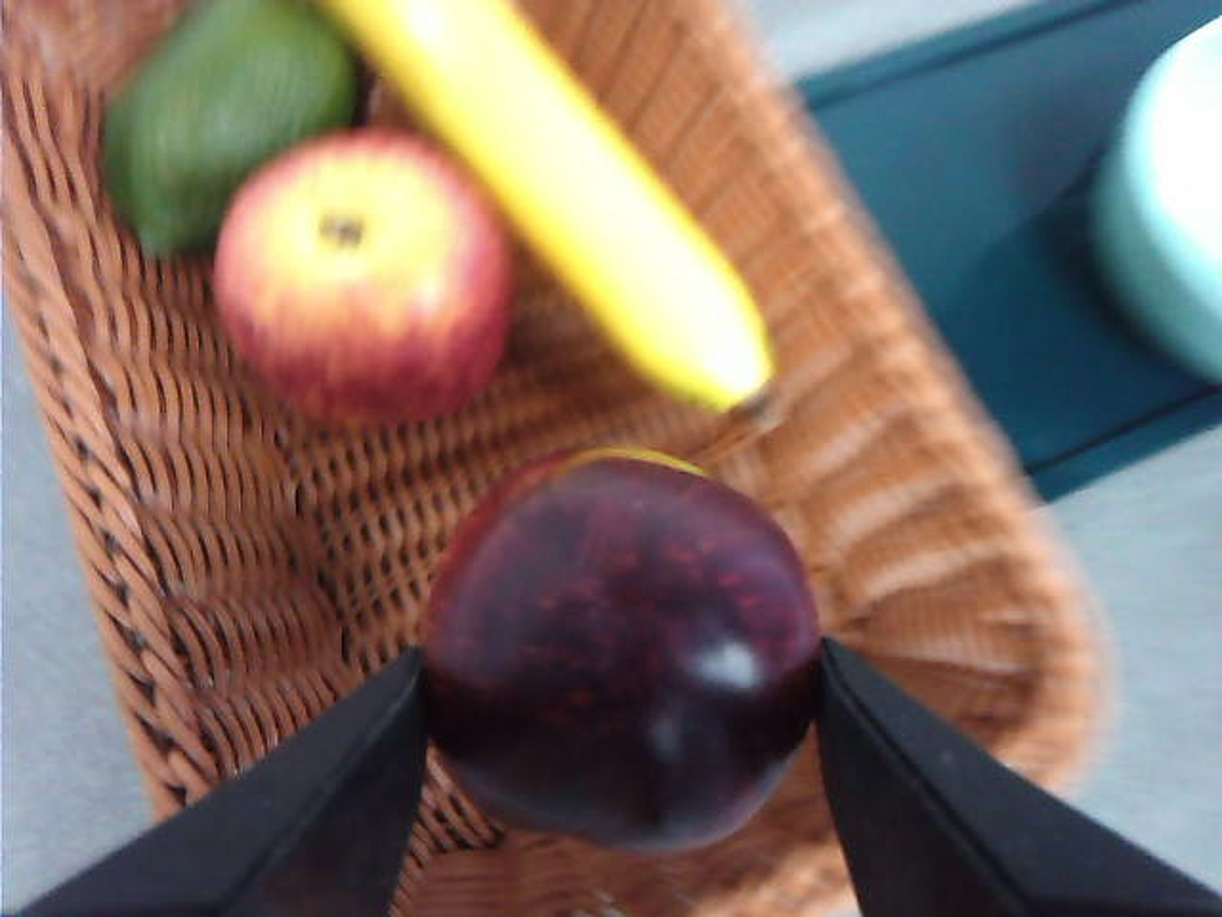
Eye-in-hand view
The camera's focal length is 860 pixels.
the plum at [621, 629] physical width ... 4.9 cm
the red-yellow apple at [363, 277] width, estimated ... 6.6 cm
